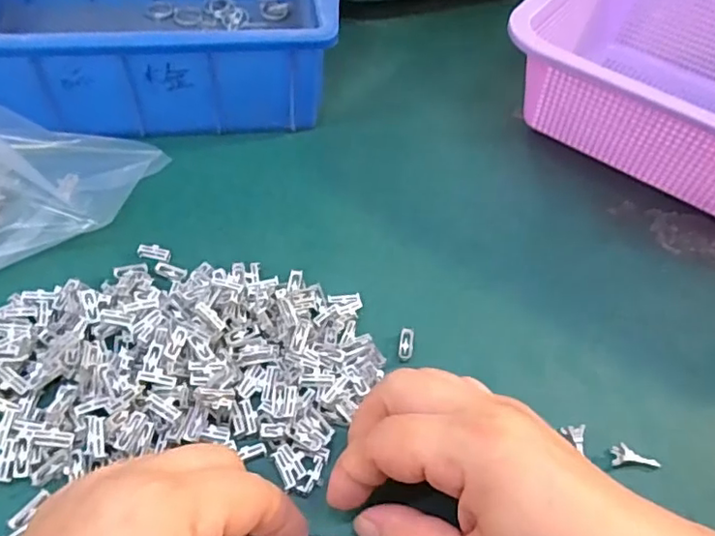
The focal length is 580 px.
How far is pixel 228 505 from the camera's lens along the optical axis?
182mm

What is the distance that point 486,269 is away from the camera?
1.051 feet

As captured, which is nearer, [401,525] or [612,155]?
[401,525]

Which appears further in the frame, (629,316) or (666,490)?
(629,316)

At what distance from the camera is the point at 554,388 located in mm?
278

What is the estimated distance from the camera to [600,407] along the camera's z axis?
10.80 inches

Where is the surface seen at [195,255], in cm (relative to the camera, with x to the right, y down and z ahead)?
(-8.7, -0.7, 31.1)

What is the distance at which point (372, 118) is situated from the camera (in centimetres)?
39.7

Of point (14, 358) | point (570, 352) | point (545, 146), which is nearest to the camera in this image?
point (14, 358)

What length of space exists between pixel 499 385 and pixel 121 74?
0.267 meters

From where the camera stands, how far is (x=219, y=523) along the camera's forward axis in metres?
0.177

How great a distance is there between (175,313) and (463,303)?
5.71 inches

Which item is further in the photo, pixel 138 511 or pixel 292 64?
pixel 292 64

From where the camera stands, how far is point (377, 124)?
0.393m

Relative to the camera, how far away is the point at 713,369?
29.4 cm

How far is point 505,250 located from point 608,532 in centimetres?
17.7

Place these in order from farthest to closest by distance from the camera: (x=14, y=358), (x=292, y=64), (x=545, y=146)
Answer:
1. (x=545, y=146)
2. (x=292, y=64)
3. (x=14, y=358)

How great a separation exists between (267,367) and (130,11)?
34.0 centimetres

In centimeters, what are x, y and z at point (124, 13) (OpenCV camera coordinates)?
(-18.4, -20.1, 45.5)

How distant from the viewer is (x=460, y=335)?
0.295 meters

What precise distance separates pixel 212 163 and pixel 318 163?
65 millimetres

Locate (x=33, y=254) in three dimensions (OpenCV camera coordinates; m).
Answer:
(-0.167, -0.007, 0.296)

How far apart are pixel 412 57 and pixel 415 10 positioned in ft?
0.226
